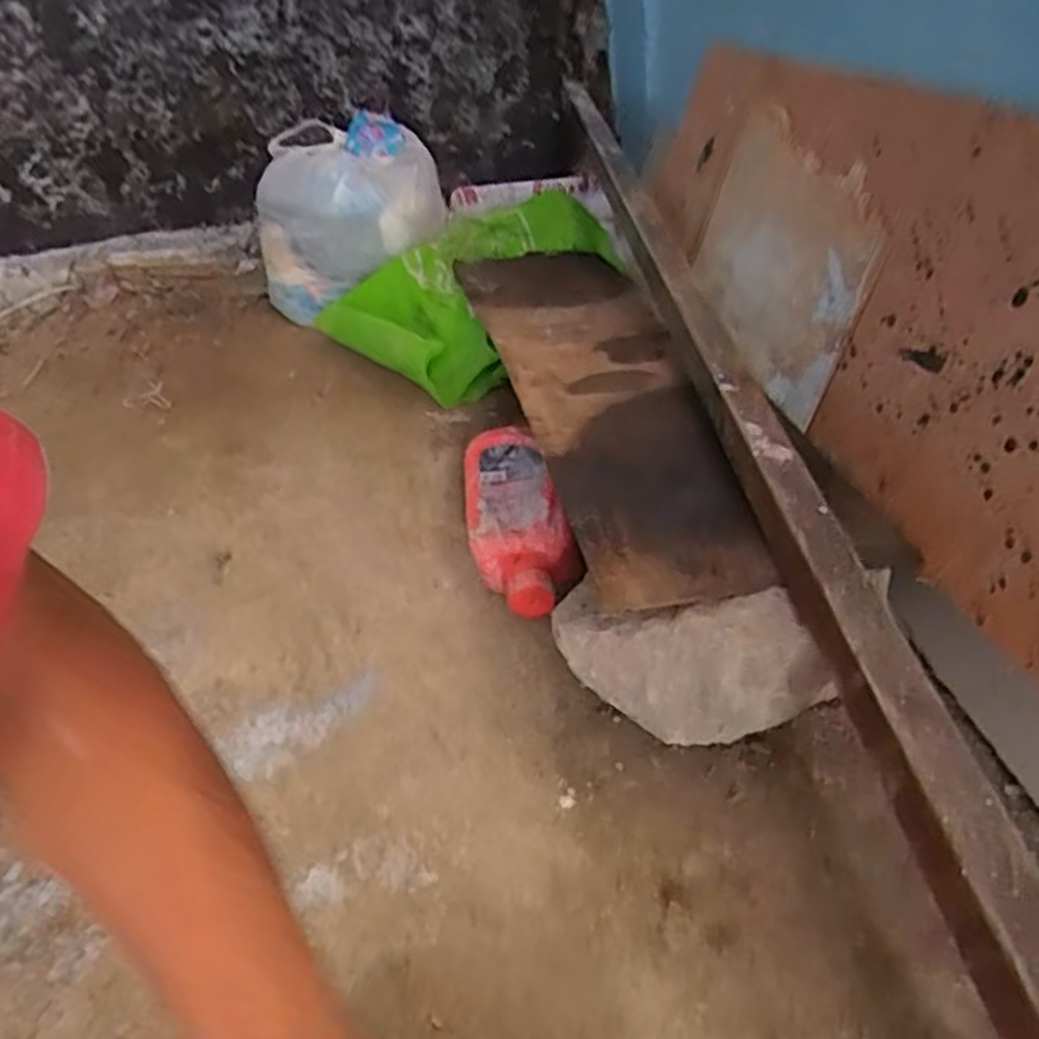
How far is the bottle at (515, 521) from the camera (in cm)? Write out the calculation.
Opposite edges: (480, 433), (548, 614)
True span: about 17.8 cm
Span in the image = sqrt((548 - 480)^2 + (614 - 433)^2) = 193 px
Focal length: about 790 px
Distance = focal length * true span / span in the image = 790 * 17.8 / 193 = 72.9 cm
